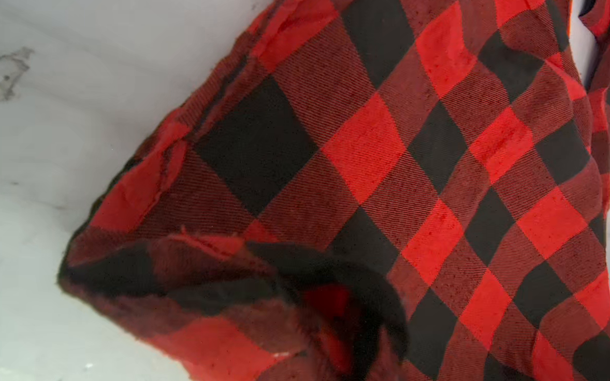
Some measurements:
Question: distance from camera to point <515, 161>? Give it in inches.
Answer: 8.5 inches

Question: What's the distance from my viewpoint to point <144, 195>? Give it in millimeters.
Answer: 131 millimeters

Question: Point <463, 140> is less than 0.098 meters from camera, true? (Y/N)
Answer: N

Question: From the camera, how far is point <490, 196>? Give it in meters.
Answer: 0.214 meters

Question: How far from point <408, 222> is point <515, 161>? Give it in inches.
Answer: 3.9 inches

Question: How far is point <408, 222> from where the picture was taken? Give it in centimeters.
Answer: 18.0 centimeters

